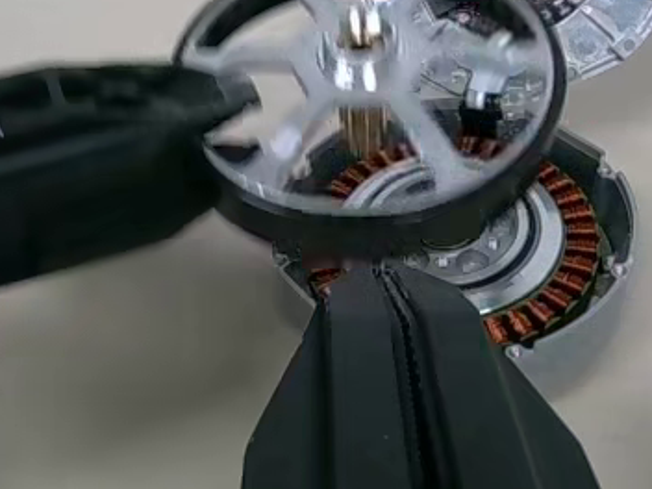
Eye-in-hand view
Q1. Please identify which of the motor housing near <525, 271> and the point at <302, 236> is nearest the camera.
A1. the point at <302, 236>

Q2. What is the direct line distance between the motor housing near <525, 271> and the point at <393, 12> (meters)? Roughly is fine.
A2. About 0.07 meters, straight-line.

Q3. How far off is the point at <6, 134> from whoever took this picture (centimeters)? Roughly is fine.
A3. 12 centimeters, roughly.

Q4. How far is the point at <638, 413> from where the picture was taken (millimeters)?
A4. Roughly 179 millimeters from the viewpoint.

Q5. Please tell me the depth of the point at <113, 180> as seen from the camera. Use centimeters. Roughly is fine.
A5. The depth is 13 centimeters.

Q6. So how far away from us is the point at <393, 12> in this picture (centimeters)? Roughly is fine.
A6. Its depth is about 16 centimeters.

